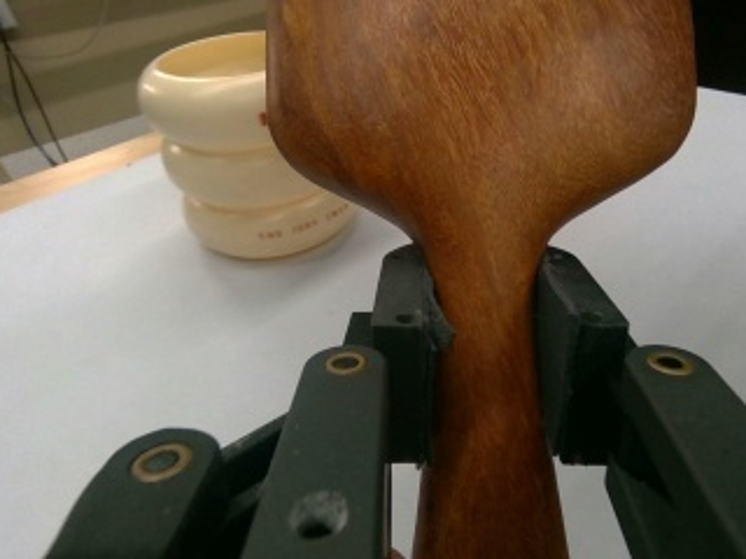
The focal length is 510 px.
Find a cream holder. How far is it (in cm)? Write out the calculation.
Location: (262, 215)
Edge pixels: (184, 46), (289, 252)
Apparent span = sqrt((289 - 184)**2 + (252 - 46)**2) = 231 px
Physical span ~ 12.2 cm
Distance = focal length * physical span / apparent span = 510 * 12.2 / 231 = 26.9 cm
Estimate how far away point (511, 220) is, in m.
0.081
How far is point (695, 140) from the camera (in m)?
0.376
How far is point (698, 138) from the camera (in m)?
0.378
